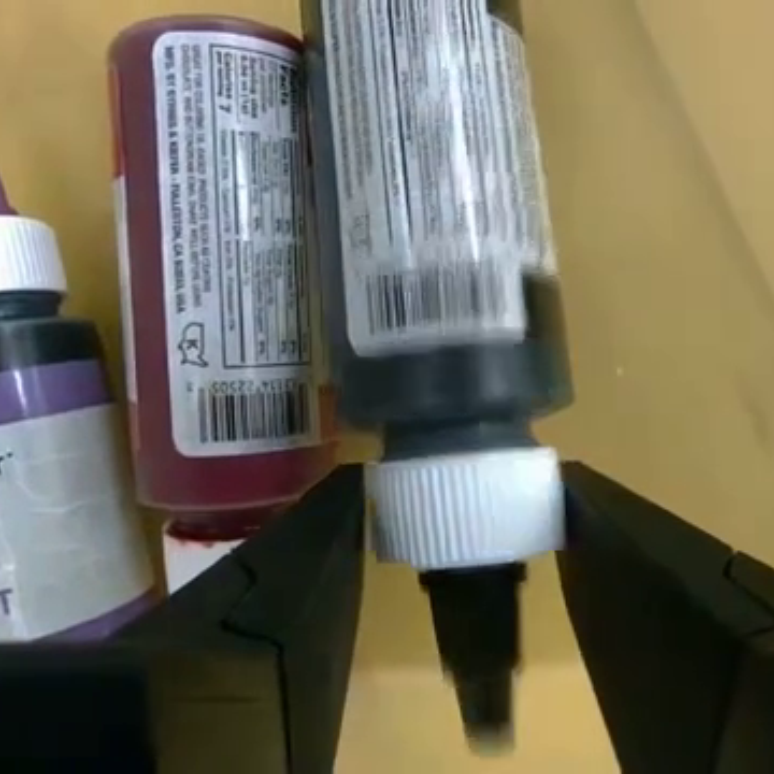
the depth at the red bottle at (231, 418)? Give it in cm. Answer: 10.3 centimetres.
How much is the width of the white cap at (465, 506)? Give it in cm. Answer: Close to 1.4 centimetres.
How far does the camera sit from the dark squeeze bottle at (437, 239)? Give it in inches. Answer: It's about 3.6 inches away.
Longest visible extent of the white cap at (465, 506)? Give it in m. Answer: It measures roughly 0.025 metres.
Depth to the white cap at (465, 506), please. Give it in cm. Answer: Estimated at 8.8 centimetres.
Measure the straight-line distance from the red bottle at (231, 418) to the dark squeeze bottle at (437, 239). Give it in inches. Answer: The distance is about 1.6 inches.
